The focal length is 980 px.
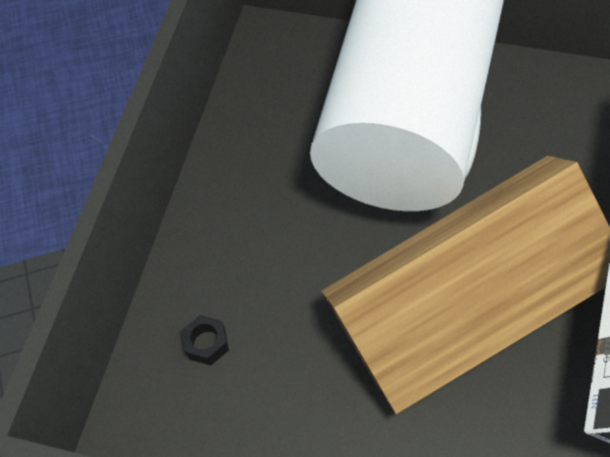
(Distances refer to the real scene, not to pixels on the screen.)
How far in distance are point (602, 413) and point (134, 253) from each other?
225mm

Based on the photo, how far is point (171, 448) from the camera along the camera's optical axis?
440 mm

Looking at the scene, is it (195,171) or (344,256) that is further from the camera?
(195,171)

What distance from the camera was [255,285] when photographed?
1.562ft

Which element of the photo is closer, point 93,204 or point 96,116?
point 93,204

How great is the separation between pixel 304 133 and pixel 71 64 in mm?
146

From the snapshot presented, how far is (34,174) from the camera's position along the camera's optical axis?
1.716ft

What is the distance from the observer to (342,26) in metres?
0.551

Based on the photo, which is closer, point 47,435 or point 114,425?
point 47,435

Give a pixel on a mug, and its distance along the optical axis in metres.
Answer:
(406, 101), 0.403 metres

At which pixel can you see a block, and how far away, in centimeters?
(475, 281), 41.0 centimeters

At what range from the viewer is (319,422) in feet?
1.444

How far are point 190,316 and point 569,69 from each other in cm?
24.0

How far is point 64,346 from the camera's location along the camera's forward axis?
40.9 centimetres

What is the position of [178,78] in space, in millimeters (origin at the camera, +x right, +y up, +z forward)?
(-62, 74, 482)

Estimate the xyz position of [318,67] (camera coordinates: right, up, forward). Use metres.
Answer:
(0.008, 0.089, 0.538)

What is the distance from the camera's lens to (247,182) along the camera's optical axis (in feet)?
1.658

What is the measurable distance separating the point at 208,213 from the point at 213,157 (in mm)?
34

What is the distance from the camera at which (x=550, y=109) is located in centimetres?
51.2

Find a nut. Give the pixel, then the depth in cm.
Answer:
(202, 327), 46.1 cm
